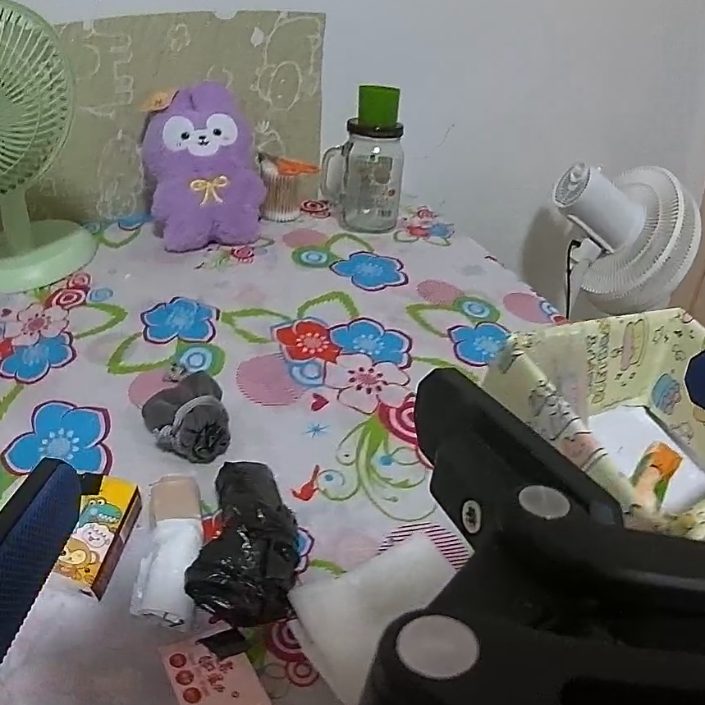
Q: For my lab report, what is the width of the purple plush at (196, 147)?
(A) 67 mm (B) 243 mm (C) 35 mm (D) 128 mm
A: D
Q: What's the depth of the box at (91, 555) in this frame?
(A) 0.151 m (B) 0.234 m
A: B
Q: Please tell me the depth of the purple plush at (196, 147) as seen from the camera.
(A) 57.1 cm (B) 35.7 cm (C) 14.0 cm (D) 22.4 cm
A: A
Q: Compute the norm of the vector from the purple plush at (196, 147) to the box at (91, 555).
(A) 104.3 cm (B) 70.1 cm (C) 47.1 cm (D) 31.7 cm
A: C
